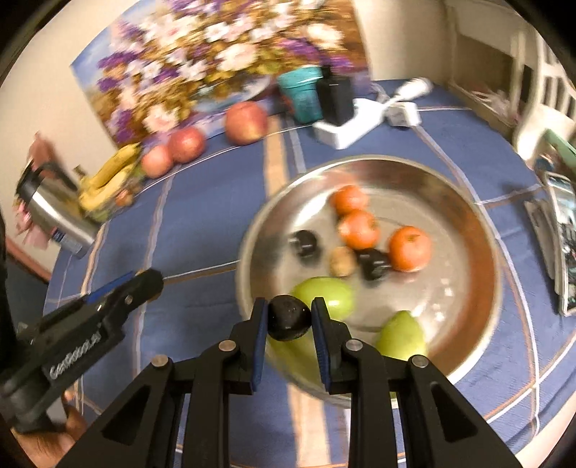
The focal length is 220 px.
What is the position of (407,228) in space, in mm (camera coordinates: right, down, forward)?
(100, -16, 165)

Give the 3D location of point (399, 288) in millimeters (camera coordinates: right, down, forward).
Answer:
(98, 36, 174)

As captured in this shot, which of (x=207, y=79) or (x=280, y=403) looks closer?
(x=280, y=403)

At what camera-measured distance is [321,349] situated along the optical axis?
0.271 ft

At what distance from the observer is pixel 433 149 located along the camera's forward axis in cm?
23.5

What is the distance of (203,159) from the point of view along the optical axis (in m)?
0.36

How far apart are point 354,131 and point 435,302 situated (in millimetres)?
242

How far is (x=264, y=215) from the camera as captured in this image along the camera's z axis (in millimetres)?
212

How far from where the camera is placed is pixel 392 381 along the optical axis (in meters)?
0.06

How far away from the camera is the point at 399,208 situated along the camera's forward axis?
0.682 ft

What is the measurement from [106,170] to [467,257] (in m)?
0.61

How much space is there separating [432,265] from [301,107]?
11.72 inches

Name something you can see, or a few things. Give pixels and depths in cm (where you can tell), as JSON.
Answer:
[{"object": "round silver metal tray", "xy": [482, 230]}, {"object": "green mango", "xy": [326, 297]}, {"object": "dark glossy plum-like fruit", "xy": [289, 322], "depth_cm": 11.4}]

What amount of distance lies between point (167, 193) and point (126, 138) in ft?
0.74

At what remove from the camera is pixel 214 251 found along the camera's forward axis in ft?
0.81

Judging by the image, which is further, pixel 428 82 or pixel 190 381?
pixel 428 82

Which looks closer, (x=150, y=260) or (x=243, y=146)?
(x=150, y=260)

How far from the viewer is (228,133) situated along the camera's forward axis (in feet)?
1.05
